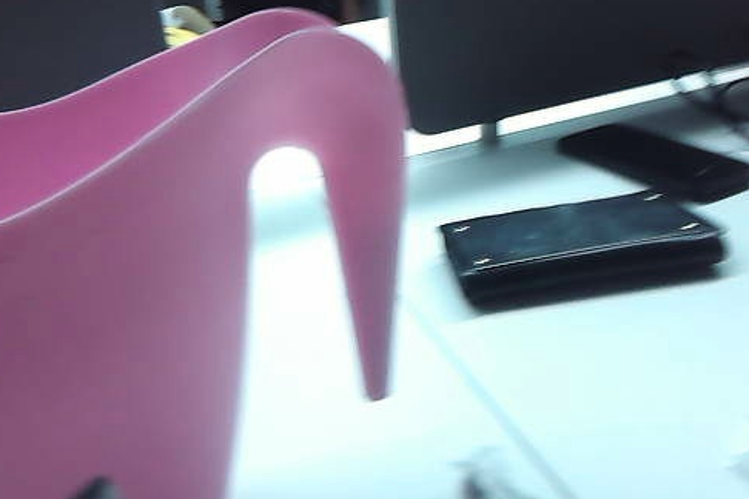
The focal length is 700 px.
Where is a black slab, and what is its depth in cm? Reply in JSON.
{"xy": [657, 160], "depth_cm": 59.6}
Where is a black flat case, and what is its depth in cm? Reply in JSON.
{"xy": [580, 245], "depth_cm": 45.2}
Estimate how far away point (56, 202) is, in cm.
17.4
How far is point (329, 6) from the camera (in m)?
3.401
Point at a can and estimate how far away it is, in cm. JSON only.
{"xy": [42, 308], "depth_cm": 18.3}
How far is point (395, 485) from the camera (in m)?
0.322
